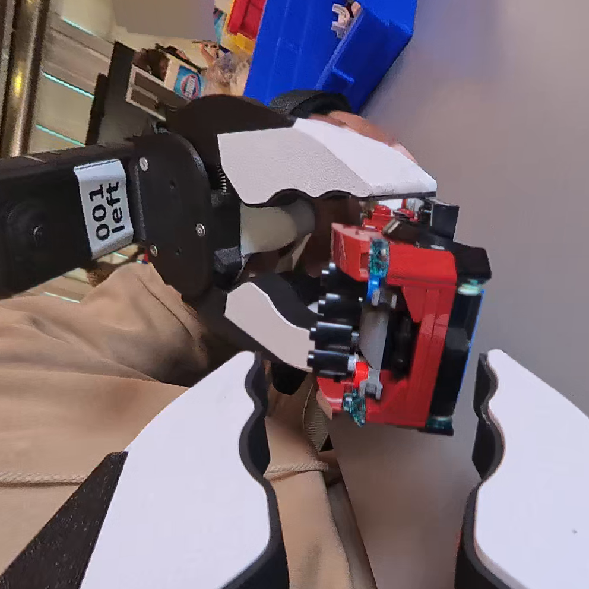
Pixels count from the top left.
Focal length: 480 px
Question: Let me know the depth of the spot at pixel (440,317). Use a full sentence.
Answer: The spot at pixel (440,317) has a depth from the camera of 4.4 inches.

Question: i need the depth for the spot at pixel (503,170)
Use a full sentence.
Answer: As far as I can tell, the spot at pixel (503,170) is 10.1 inches from the camera.

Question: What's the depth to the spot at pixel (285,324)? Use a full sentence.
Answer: From where the picture was taken, the spot at pixel (285,324) is about 8.5 inches away.

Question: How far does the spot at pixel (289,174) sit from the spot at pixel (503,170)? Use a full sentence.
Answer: Measured point to point, the spot at pixel (503,170) and the spot at pixel (289,174) are 5.1 inches apart.

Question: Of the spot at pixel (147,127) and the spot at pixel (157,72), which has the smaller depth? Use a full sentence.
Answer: Of the spot at pixel (147,127) and the spot at pixel (157,72), the camera is closer to the spot at pixel (147,127).

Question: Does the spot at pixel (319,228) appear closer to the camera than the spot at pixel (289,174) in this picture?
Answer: no

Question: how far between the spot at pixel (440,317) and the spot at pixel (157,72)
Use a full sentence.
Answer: The actual distance between the spot at pixel (440,317) and the spot at pixel (157,72) is close to 134.9 inches.

